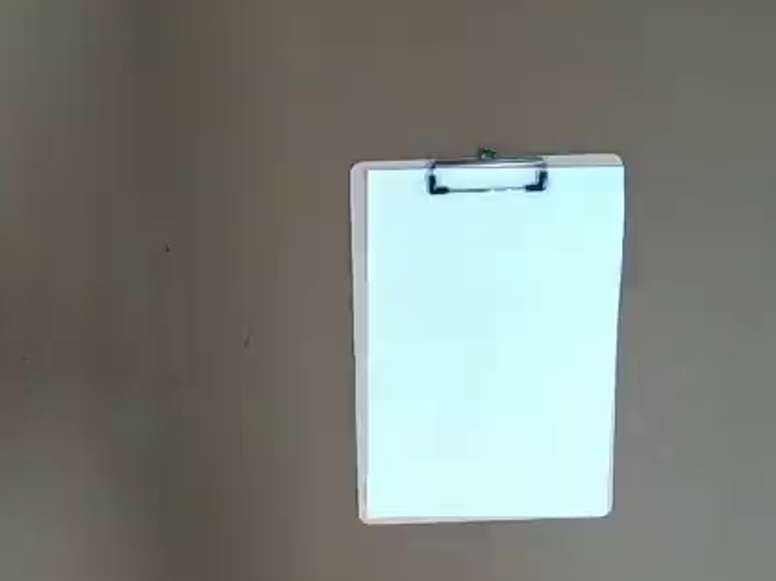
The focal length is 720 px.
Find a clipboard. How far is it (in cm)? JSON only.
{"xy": [484, 254], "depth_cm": 59.6}
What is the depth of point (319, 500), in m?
0.629
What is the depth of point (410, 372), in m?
0.611
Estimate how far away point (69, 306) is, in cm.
60.7
